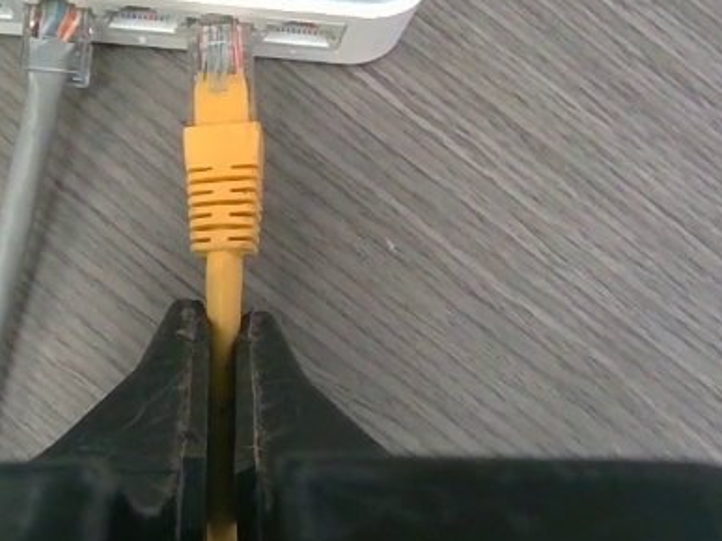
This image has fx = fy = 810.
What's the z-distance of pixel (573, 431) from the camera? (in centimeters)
16.6
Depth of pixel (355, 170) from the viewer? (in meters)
0.162
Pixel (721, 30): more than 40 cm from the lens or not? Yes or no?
No.
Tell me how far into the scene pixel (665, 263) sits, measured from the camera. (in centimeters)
17.2
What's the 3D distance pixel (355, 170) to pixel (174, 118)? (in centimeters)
3.7
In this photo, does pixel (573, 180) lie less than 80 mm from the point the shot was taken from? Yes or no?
No.
